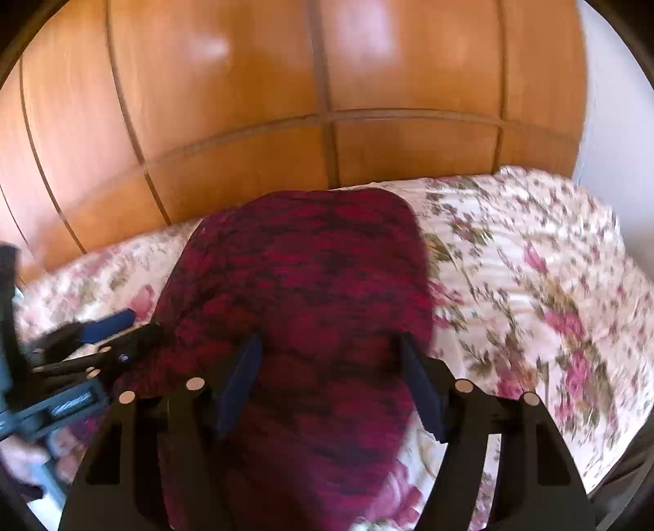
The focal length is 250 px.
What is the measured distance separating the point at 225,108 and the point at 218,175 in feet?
0.448

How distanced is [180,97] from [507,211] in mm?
615

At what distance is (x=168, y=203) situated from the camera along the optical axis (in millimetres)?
457

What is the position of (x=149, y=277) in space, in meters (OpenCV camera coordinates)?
(-0.282, 0.004, 0.327)

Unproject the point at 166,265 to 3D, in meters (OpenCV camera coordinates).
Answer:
(-0.254, -0.015, 0.340)

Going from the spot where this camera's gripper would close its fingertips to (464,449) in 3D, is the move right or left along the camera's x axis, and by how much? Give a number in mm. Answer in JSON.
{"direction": "right", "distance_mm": 33}

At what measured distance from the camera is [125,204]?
43.5 centimetres

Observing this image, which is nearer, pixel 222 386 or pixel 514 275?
pixel 222 386

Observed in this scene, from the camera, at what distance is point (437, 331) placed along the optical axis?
8.96 inches

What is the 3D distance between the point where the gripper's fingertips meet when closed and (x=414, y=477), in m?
0.131

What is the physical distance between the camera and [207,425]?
0.192ft

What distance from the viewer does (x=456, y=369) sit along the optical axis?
0.195m

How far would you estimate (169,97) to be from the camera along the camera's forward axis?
0.990ft

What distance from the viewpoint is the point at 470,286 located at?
0.261 metres

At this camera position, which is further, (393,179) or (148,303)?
(393,179)

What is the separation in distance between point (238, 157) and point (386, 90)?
0.298 m

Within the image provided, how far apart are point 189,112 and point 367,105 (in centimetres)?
32.3

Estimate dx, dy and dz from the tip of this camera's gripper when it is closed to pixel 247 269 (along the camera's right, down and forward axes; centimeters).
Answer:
(-4.9, -4.0, 1.5)

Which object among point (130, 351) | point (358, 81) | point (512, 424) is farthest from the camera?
point (358, 81)

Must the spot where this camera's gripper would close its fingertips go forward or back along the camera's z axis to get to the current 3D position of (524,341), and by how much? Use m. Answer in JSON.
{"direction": "forward", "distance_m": 0.068}

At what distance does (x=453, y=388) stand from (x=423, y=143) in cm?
48.6

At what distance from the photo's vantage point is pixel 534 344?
0.191 metres

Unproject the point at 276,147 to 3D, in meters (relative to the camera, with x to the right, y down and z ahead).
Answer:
(-0.093, -0.233, 0.414)

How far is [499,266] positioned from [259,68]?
0.475 meters

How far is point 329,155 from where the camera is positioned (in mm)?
437

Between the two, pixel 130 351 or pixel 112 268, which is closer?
pixel 130 351

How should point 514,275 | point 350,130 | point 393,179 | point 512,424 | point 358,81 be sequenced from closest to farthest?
point 512,424
point 514,275
point 358,81
point 350,130
point 393,179
